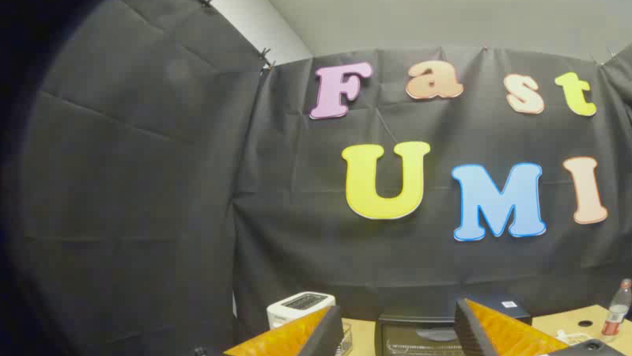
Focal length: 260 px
Tell me the distance between the camera and the electric oven located at (x=422, y=343). Use a full sentence.
Answer: The depth of the electric oven located at (x=422, y=343) is 423 millimeters.
Looking at this photo, would you say the white toaster located at (x=300, y=306) is nearer to the camera than the surface at (x=419, y=93)? Answer yes or no.
Answer: Yes
I'd like to know the distance between the electric oven located at (x=422, y=343) and the surface at (x=407, y=40). Use a full sentence.
Answer: Between the electric oven located at (x=422, y=343) and the surface at (x=407, y=40), the distance is 2891 millimeters.
Would you say the surface at (x=324, y=201) or the surface at (x=430, y=251) is farther from the camera? Use a full sentence.
Answer: Of the two, the surface at (x=324, y=201) and the surface at (x=430, y=251), the farther is the surface at (x=324, y=201).
please estimate depth for the surface at (x=468, y=276)
Use a full sentence.
Answer: From where the picture was taken, the surface at (x=468, y=276) is about 722 millimeters away.
Work out which of the surface at (x=485, y=66) and the surface at (x=407, y=40) is closer to the camera. Use a full sentence.
Answer: Comparing how far the surface at (x=485, y=66) and the surface at (x=407, y=40) are from the camera, the nearer is the surface at (x=485, y=66).
Need depth of the surface at (x=588, y=76) from the camera. Use a full sentence.
Answer: From the lens, the surface at (x=588, y=76) is about 666 millimeters away.
